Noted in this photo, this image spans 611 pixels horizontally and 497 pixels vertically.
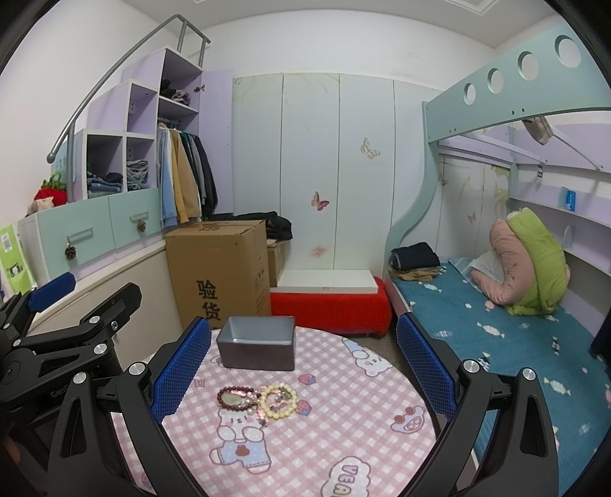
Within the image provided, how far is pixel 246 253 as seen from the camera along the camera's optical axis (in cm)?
101.2

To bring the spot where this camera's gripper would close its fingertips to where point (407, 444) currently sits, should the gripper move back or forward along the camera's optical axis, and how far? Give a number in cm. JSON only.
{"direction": "forward", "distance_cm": 10.6}

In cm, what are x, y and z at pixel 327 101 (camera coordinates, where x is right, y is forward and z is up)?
(18.1, 140.9, 108.0)

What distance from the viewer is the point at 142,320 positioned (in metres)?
0.877

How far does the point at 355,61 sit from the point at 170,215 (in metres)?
1.649

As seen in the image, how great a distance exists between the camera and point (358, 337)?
155.9 cm

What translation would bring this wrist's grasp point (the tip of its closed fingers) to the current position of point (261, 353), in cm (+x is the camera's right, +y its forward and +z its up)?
(-7.4, 26.9, -14.2)

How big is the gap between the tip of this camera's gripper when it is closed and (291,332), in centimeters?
38.5

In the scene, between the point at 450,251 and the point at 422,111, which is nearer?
the point at 422,111

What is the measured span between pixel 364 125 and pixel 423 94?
58.1cm

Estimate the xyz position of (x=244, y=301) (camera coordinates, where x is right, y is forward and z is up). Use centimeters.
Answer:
(-26.7, 108.4, -22.0)

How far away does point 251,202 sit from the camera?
5.510 ft

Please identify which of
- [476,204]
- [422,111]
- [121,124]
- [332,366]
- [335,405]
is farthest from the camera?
[476,204]

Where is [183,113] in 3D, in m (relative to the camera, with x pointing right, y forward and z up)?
(-0.855, 1.330, 1.017)

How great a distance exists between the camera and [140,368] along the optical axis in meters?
0.064

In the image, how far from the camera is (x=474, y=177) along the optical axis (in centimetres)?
141.9

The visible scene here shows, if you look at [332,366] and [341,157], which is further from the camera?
[341,157]

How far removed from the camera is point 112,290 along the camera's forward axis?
70.1 centimetres

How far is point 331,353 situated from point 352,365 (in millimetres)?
57

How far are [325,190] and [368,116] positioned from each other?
637 mm

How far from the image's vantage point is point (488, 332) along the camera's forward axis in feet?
2.720

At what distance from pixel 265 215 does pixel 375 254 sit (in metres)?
0.856

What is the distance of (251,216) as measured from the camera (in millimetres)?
1483

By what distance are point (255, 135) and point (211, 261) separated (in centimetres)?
101.9

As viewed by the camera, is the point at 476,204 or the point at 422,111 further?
the point at 476,204

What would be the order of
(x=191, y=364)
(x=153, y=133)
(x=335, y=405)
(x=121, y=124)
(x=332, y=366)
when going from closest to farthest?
(x=191, y=364) → (x=335, y=405) → (x=332, y=366) → (x=121, y=124) → (x=153, y=133)

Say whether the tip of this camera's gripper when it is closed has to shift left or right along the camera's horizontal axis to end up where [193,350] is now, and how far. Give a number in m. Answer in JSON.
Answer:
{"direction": "left", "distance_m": 0.048}
